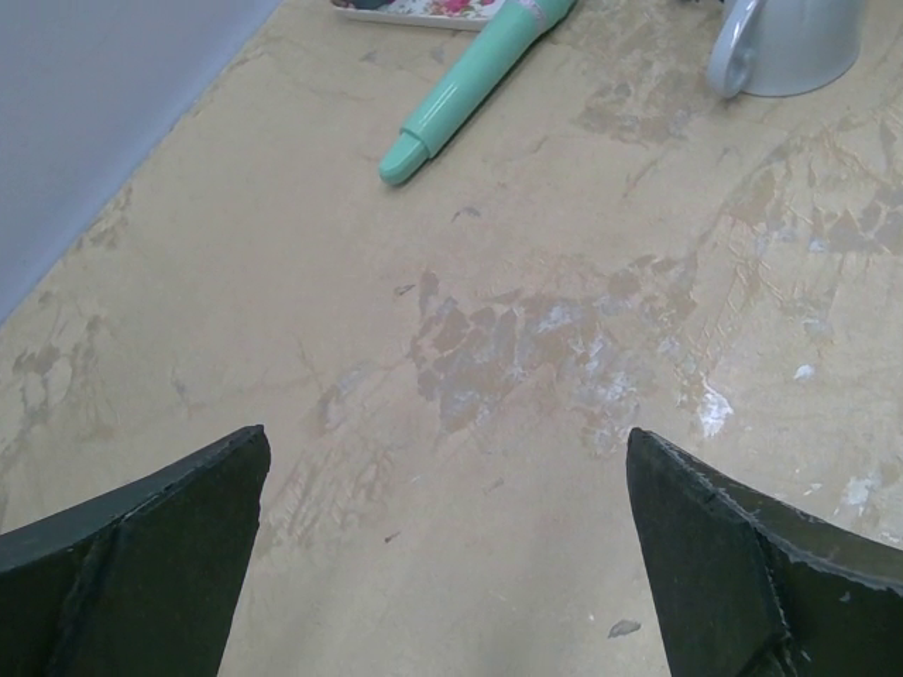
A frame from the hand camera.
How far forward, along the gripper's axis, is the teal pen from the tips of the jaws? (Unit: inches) 12.9
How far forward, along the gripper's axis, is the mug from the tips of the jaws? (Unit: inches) 11.4
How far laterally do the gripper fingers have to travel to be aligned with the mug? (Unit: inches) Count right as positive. +7.6
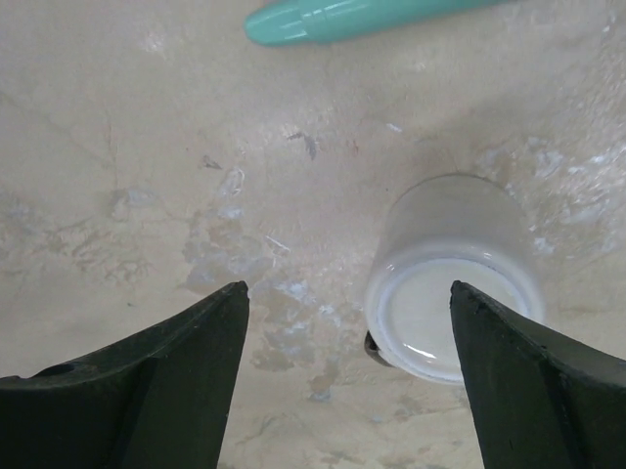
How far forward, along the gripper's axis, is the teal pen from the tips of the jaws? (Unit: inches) 5.7
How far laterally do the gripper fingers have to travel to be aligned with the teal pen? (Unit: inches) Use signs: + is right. -1.1
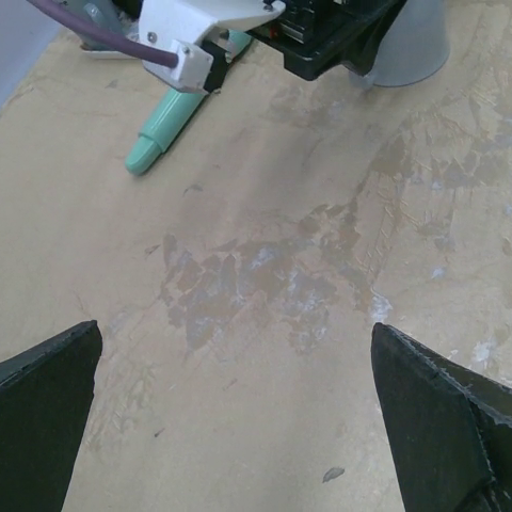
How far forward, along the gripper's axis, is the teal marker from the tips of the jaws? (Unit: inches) 13.2
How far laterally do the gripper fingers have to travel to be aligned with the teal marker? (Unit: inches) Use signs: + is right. -3.0
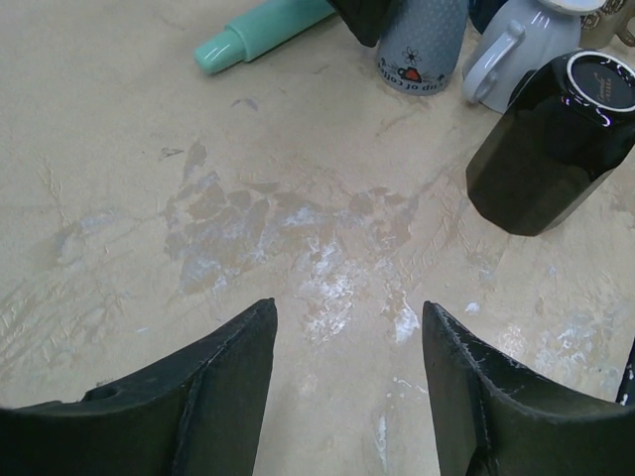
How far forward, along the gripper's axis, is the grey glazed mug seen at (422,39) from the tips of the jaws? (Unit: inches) 9.8
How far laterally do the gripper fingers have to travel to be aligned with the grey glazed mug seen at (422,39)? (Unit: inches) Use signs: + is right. +1.9
